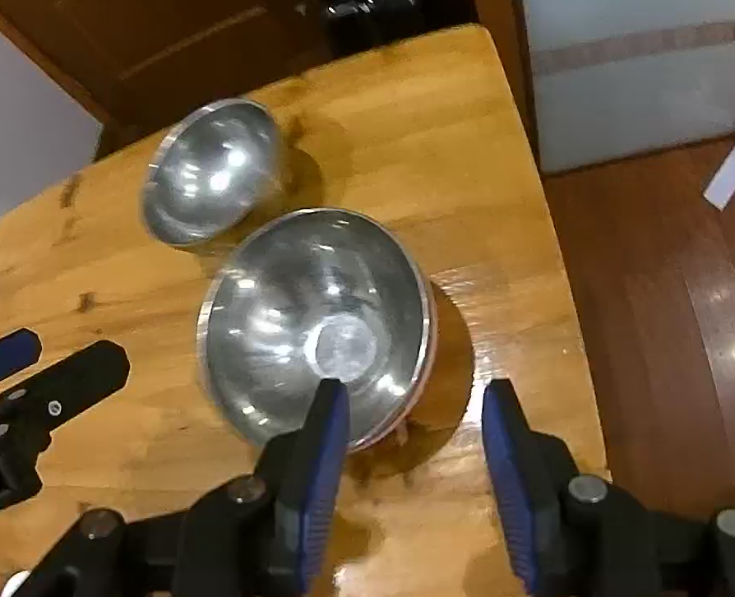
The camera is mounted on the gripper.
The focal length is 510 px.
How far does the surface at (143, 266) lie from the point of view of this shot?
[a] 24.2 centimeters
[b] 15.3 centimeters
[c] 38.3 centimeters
c

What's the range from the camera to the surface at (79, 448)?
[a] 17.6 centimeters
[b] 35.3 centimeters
b

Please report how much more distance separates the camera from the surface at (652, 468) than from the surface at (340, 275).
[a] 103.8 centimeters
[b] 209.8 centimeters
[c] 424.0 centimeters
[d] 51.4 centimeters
d

